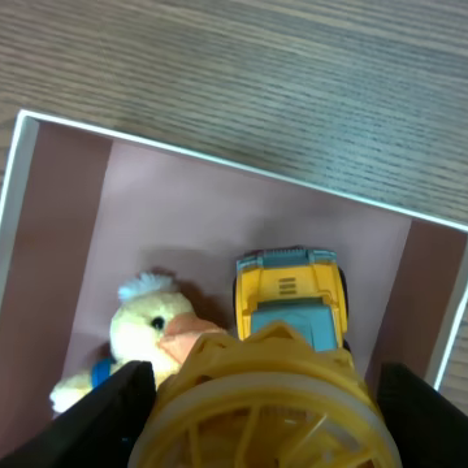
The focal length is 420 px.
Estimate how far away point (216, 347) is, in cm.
8.5
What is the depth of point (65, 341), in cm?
26.6
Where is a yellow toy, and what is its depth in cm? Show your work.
Pixel: (157, 326)
Edges: (59, 411), (184, 297)
Apparent span = √((184 - 59)² + (411 - 297)²) = 169 px
Real span ≈ 8.5 cm
Distance = focal length · real span / apparent span = 420 · 8.5 / 169 = 21.1 cm
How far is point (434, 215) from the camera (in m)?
0.253
